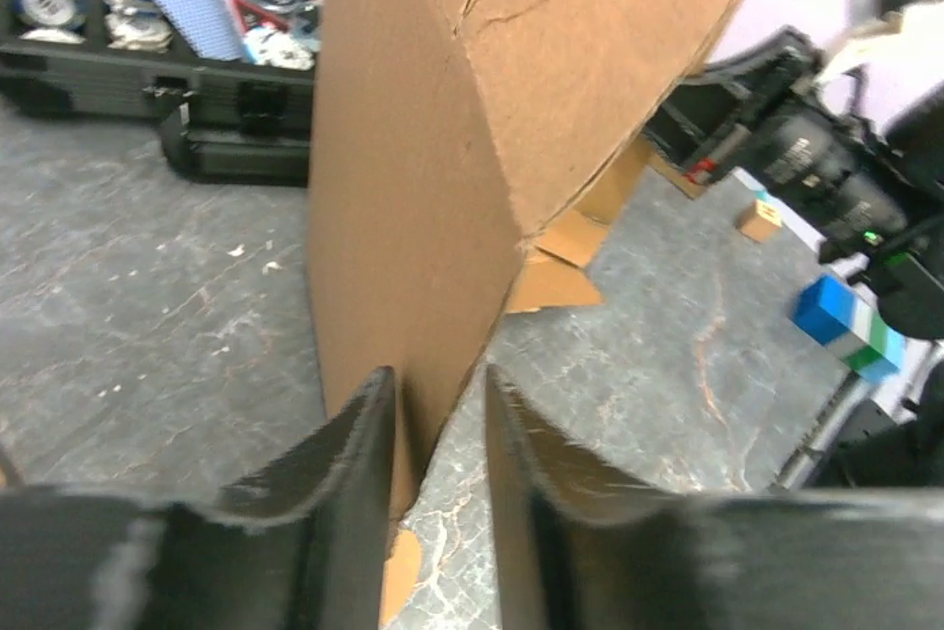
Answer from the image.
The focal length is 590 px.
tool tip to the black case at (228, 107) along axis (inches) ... 11.5
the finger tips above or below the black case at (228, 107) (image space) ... below
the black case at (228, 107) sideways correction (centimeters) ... 15.1 left
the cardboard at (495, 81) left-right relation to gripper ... right
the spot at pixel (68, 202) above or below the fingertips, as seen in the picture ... above
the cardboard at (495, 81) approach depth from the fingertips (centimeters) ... 2.0
